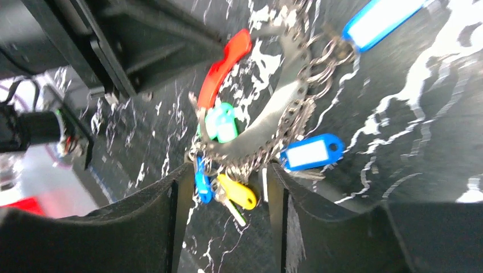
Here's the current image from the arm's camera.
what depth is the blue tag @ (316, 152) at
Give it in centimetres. 18.1 centimetres
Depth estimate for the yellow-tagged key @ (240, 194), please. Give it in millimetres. 228 millimetres
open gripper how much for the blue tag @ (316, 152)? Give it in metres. 0.022 metres
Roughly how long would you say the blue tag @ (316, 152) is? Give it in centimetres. 4.9 centimetres
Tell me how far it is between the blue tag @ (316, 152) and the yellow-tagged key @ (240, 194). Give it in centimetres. 8.4 centimetres
